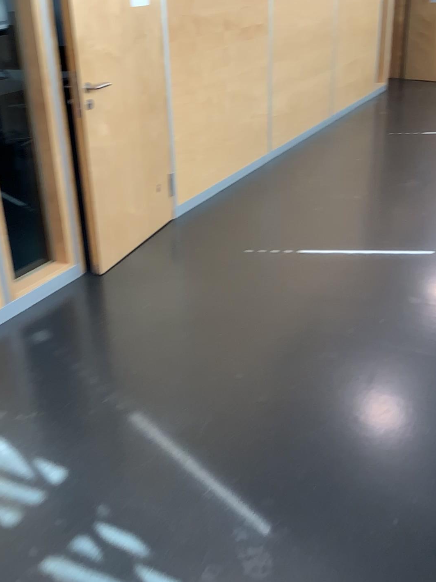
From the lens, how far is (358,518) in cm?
206

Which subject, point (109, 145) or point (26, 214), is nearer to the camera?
point (26, 214)

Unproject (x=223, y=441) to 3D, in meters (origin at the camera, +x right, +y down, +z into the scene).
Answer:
(0.02, 0.54, 2.39)

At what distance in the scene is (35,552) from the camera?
1.97 metres

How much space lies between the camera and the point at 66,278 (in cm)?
362

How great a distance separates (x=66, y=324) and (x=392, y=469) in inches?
66.4

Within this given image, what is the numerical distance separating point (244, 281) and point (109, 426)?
1340 millimetres

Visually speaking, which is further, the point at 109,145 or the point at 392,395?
the point at 109,145

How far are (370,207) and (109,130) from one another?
1948 millimetres

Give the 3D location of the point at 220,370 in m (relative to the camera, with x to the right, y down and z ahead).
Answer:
(0.01, 0.34, 2.81)

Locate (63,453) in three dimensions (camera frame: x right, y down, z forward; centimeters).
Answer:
(-55, 58, 235)

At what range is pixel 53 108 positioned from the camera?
3.31 meters

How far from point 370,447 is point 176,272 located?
169cm

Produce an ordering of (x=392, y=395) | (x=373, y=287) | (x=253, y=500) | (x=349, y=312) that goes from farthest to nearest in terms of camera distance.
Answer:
(x=373, y=287) → (x=349, y=312) → (x=392, y=395) → (x=253, y=500)

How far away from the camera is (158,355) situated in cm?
293

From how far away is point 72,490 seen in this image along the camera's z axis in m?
2.19

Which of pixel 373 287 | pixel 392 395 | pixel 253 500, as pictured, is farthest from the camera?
pixel 373 287

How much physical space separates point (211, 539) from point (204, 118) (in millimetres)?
3353

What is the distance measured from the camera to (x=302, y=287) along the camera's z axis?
349 cm

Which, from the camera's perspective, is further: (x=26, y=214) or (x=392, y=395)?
(x=26, y=214)

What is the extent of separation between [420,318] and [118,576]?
1.92 m

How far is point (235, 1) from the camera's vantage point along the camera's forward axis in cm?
465

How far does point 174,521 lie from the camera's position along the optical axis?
206 cm
